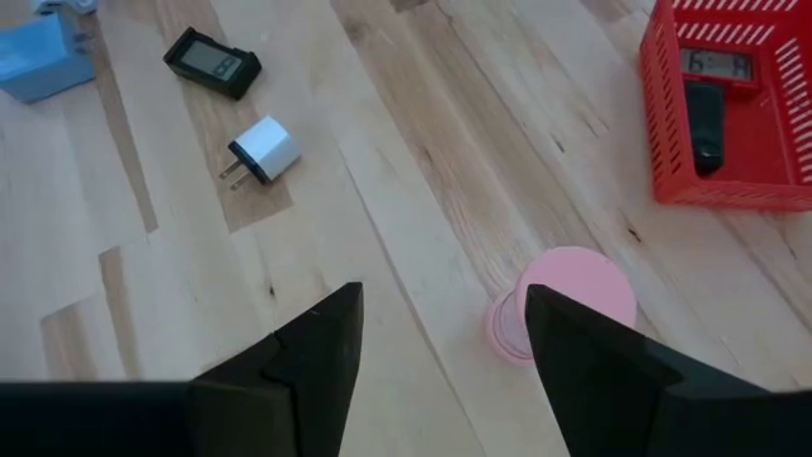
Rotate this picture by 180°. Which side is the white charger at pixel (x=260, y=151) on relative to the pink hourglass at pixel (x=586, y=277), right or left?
right
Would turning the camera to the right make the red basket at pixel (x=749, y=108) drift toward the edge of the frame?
no
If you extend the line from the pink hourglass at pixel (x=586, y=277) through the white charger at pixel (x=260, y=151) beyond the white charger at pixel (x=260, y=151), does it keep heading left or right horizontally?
left
